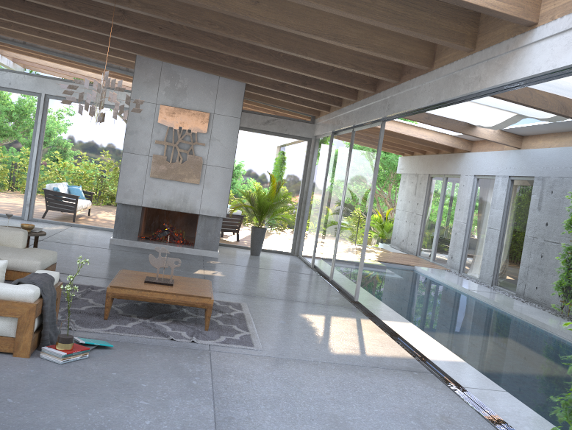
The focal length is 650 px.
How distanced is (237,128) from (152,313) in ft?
19.5

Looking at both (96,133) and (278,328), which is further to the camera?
(96,133)

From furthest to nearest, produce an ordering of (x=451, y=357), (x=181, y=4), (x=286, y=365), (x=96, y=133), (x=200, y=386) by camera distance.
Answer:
(x=96, y=133), (x=181, y=4), (x=451, y=357), (x=286, y=365), (x=200, y=386)

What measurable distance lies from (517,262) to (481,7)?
9.48m

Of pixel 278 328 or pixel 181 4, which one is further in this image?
pixel 181 4

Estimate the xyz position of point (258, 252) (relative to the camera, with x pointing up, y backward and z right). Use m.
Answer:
(-0.79, -13.68, -0.57)

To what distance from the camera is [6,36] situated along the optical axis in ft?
43.6

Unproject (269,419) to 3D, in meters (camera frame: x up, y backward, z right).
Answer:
(-1.39, -4.48, -0.11)

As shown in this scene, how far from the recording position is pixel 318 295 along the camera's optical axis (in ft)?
32.3

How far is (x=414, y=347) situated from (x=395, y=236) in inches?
565

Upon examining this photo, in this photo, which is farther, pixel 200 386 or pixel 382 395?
pixel 382 395

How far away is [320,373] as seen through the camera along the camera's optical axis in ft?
18.8

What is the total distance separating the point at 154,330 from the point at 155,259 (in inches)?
38.1

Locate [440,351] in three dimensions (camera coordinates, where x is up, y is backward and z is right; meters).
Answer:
(-1.53, -7.27, 1.73)

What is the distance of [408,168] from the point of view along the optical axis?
21.1 metres

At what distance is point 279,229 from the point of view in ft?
43.9

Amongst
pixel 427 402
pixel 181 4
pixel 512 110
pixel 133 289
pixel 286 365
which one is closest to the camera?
pixel 427 402

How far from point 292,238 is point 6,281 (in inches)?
313

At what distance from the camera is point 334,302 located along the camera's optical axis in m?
9.46

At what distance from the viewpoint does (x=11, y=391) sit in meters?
4.34

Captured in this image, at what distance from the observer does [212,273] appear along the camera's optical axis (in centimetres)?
1047

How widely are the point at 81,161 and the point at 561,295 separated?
9.94 m

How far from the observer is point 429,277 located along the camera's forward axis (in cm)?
1490
